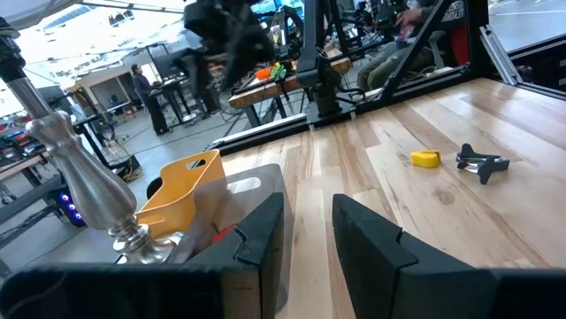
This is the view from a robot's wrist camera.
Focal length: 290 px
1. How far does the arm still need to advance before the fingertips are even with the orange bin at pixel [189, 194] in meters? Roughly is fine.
0.29 m
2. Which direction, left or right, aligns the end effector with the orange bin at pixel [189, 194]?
Left
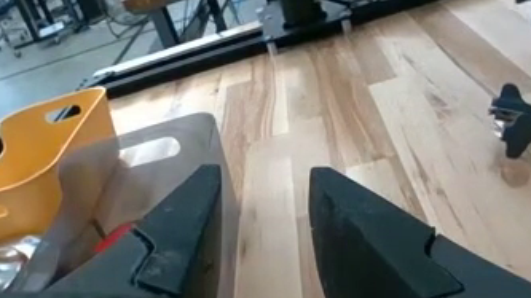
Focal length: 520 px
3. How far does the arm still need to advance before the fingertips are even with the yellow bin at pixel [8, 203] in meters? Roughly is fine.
0.28 m
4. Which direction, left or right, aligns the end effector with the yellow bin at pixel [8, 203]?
Left
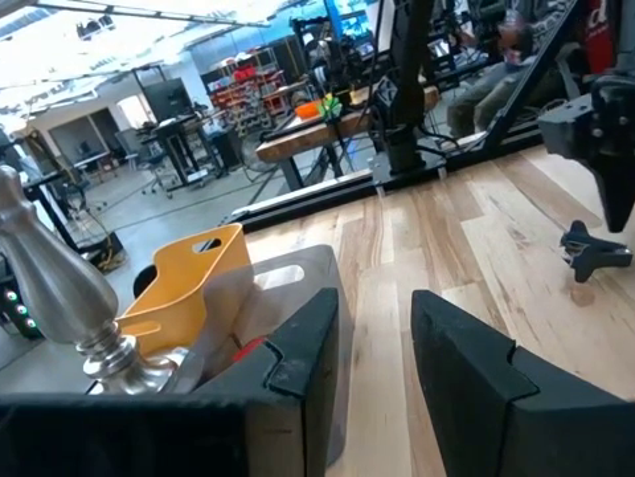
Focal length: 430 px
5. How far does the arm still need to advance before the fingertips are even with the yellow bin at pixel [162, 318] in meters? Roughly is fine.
0.28 m
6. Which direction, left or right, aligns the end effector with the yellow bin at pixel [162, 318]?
Left
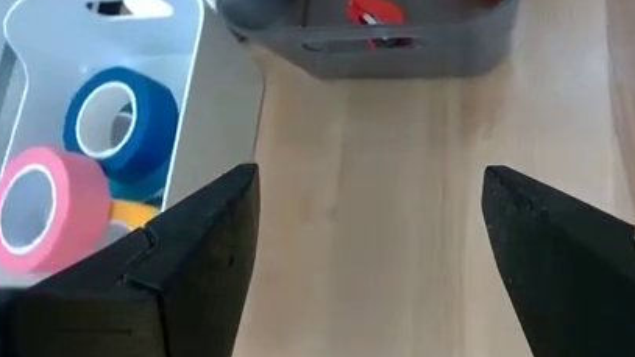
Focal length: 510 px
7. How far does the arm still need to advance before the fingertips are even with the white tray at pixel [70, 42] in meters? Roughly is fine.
0.21 m
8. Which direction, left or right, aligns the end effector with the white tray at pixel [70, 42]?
Left
